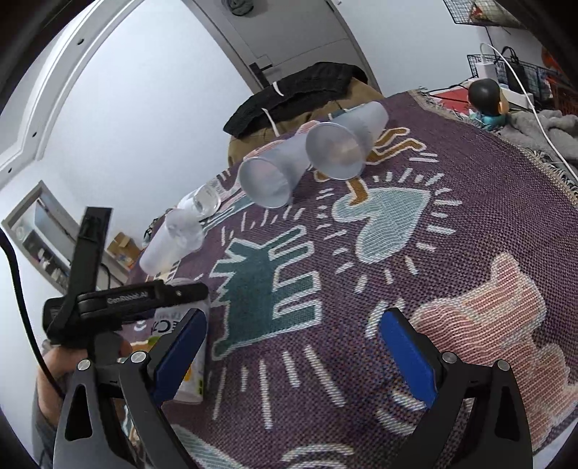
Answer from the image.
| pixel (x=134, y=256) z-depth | 213.4 centimeters. |
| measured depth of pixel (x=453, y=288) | 12.7 centimeters. |
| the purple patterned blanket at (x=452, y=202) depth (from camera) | 17.3 centimeters. |
